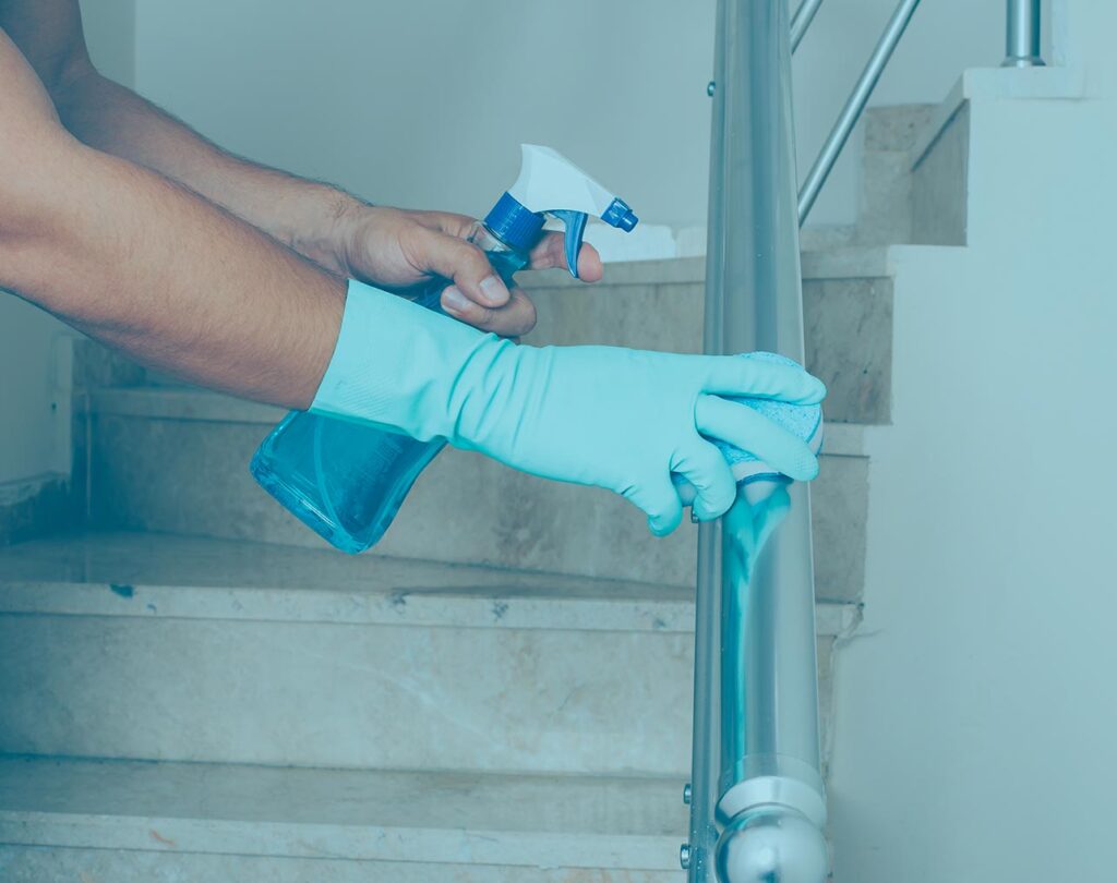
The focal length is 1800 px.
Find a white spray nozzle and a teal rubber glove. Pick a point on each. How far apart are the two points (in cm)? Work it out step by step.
White spray nozzle: at (554, 200), depth: about 100.6 cm
Teal rubber glove: at (565, 407), depth: about 93.7 cm
Gap across the image: about 11.7 cm
Depth gap = 100.6 - 93.7 = 6.9 cm
Straight-line distance = sqrt(gap across the image^2 + depth gap^2) = sqrt(11.7^2 + 6.9^2) = 13.6 cm
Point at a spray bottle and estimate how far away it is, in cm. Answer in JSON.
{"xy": [384, 459], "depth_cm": 110.9}
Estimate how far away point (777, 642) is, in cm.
68.5
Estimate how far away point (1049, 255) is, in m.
1.372
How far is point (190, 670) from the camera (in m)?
1.443
